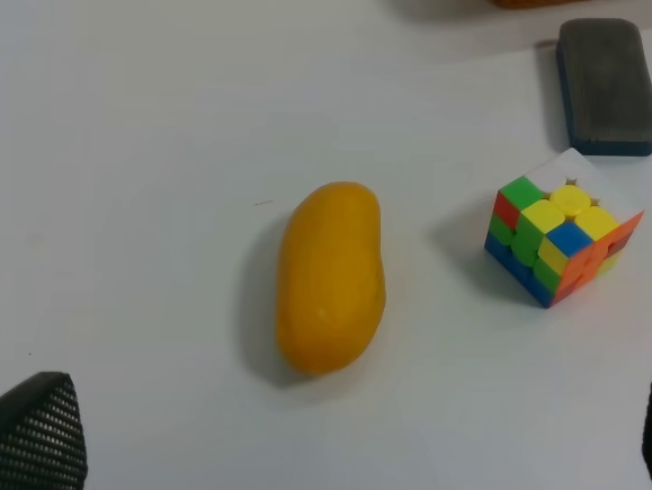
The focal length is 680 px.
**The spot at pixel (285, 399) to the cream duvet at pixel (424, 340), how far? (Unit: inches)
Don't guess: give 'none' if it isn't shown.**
none

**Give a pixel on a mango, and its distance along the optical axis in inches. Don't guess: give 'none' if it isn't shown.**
(329, 275), 12.2 inches

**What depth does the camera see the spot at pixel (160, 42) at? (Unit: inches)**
About 18.7 inches.

